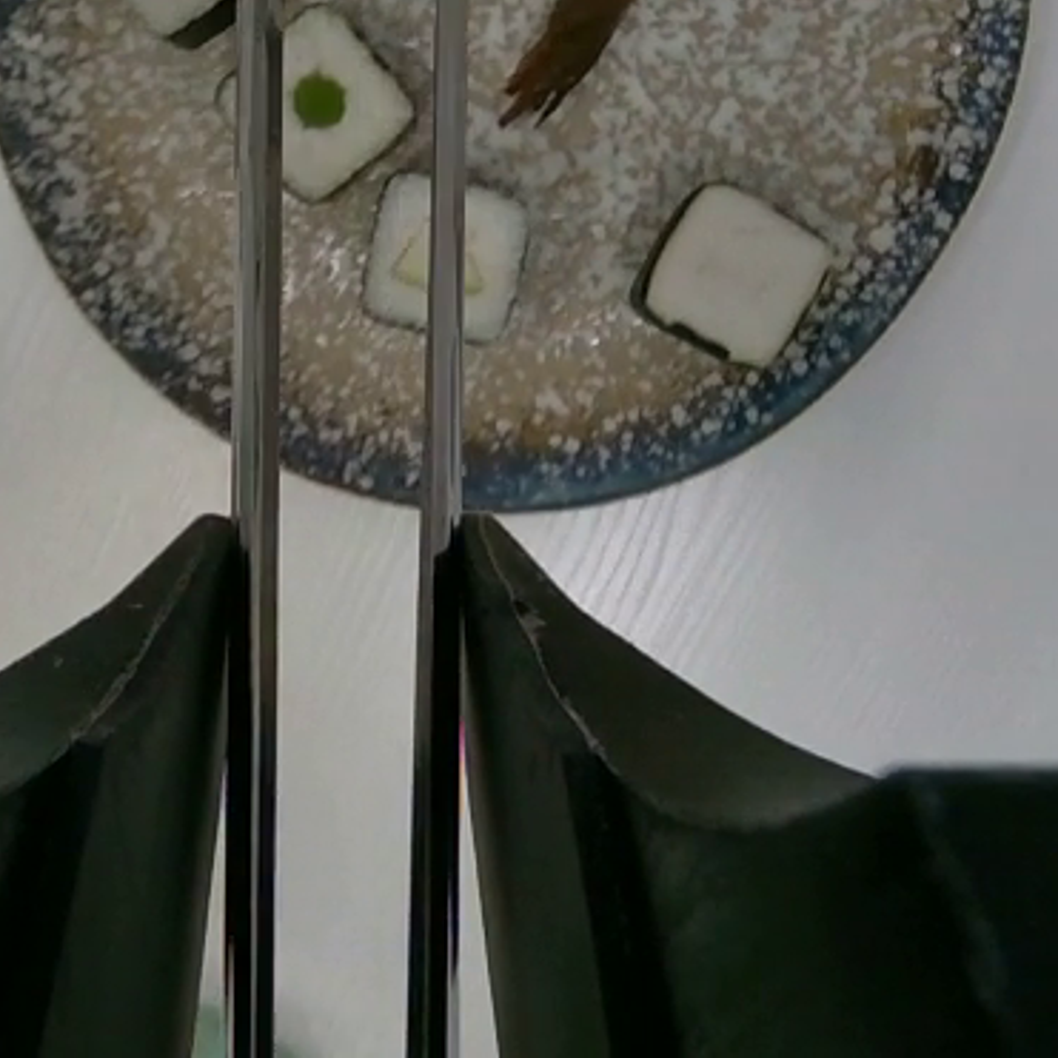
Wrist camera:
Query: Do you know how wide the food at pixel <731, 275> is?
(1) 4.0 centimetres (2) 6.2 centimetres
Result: 1
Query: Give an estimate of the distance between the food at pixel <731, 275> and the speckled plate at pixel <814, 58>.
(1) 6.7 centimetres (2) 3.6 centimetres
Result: 1
